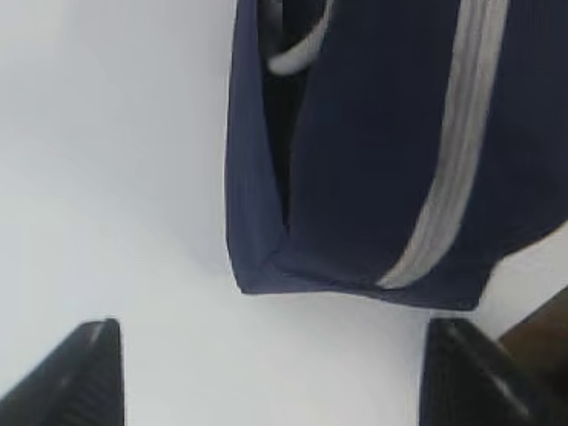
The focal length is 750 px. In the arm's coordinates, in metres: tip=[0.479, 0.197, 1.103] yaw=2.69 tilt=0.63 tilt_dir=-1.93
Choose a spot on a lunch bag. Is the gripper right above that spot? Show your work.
Lunch bag: pixel (442, 60)
Going straight down, the gripper lands at: (304, 379)
Error right in the image ≈ 0.050 m
Error up in the image ≈ 0.105 m
Image right, in the arm's axes = (cos(yaw), sin(yaw)) = (cos(2.69), sin(2.69)) = (-0.900, 0.436)
Image up, in the arm's axes = (-sin(yaw), cos(yaw)) = (-0.436, -0.900)
Move = error right · image right + error up · image up = 0.050 · (-0.900, 0.436) + 0.105 · (-0.436, -0.900) = (-0.091, -0.073) m
New position = tip + move = (0.479, 0.197) + (-0.091, -0.073) = (0.388, 0.124) m
Distance to move = √((-0.091)² + (-0.073)²) = 0.117 m
Lined up (within 0.02 m)? 0.117 ≥ 0.02, so no
